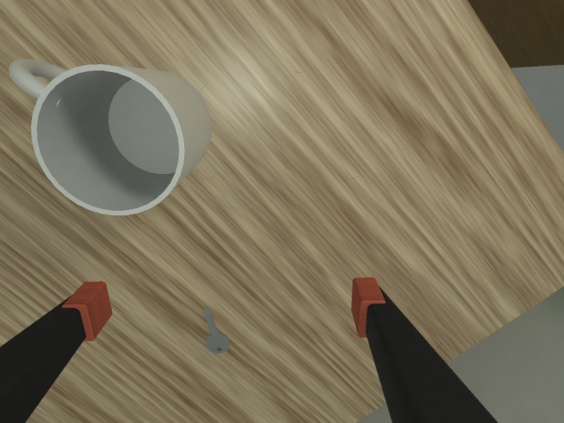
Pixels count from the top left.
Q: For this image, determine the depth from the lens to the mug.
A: 11.6 inches, roughly.
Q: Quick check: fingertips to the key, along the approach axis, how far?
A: 7.1 inches along the approach axis.
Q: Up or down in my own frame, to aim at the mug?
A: In the picture, up.
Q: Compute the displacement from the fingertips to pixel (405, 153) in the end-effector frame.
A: Travel 4.7 inches right, 0.4 inches up and 7.6 inches forward.
